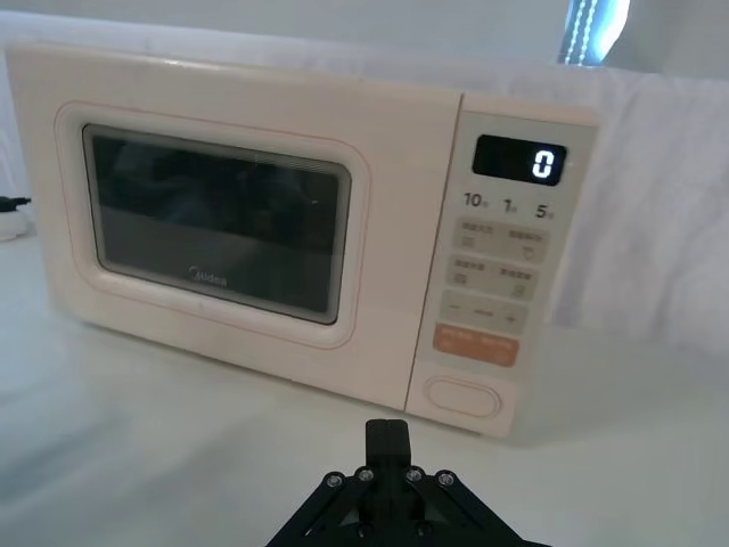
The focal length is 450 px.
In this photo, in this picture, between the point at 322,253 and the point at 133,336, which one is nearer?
the point at 322,253

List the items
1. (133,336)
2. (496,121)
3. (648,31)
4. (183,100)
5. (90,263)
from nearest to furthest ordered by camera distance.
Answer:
(496,121), (183,100), (90,263), (133,336), (648,31)

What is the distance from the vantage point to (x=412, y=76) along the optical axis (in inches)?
22.62

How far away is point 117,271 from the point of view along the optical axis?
1.280ft

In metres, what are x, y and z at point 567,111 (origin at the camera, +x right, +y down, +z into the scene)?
(0.118, -0.096, 0.258)

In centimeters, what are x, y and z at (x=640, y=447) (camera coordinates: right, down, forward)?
(23.4, 14.4, 37.5)

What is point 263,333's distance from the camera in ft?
1.209

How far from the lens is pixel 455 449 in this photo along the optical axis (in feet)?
1.140

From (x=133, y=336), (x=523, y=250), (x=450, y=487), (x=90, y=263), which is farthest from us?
(x=133, y=336)

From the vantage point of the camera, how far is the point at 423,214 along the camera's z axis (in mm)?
298

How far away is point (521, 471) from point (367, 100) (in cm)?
28.7

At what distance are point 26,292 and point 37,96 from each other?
242 millimetres

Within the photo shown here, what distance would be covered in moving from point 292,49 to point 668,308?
23.81 inches

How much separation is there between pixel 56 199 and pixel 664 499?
1.740 feet

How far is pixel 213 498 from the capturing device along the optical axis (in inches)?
11.15

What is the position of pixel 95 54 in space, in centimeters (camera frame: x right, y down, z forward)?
(-18.8, -15.6, 31.2)

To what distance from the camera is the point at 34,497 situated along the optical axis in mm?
269

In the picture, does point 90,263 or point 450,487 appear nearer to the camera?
point 450,487

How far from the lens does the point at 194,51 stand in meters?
0.587

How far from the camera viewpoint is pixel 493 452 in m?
0.349

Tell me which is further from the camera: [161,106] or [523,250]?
[161,106]

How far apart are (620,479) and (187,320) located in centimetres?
36.9

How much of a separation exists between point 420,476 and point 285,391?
26.2 centimetres
